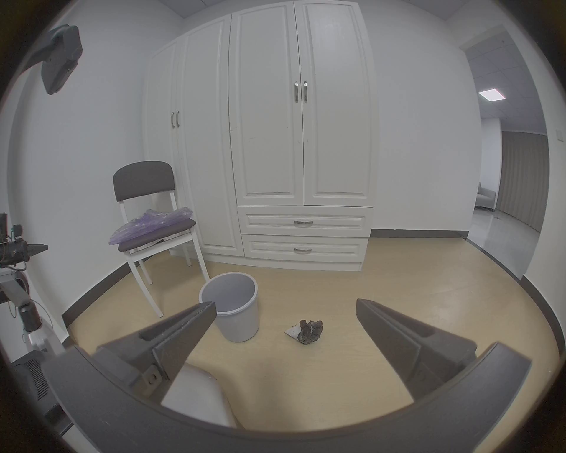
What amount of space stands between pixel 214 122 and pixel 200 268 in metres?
0.993

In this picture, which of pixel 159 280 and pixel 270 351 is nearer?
pixel 270 351

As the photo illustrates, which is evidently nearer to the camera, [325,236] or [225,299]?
[225,299]

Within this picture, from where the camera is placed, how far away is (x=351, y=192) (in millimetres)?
763

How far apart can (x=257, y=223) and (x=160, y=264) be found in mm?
971

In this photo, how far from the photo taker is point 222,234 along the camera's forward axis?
1000 millimetres

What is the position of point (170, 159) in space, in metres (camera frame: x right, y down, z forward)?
(-0.771, -0.459, 0.850)

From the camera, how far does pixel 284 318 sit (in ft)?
2.185

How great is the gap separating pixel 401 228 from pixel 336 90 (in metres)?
1.388

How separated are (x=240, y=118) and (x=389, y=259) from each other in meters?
1.396

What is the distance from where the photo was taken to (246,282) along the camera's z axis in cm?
62.8

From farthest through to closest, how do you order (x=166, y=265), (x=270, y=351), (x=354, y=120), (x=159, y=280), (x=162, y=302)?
(x=166, y=265)
(x=159, y=280)
(x=162, y=302)
(x=354, y=120)
(x=270, y=351)

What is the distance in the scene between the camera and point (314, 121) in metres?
0.660

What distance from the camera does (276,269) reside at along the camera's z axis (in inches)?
40.59

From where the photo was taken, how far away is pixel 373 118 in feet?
1.956

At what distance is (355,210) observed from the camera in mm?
789

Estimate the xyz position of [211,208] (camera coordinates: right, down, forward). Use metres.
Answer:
(-0.467, -0.118, 0.939)

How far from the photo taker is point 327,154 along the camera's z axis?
0.714 m

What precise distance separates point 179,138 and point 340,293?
136.6 centimetres

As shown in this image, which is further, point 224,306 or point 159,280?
point 159,280

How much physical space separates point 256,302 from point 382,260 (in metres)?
0.996

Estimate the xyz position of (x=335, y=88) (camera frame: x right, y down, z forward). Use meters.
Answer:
(0.259, -0.682, 0.574)

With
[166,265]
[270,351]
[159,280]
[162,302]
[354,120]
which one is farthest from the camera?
[166,265]
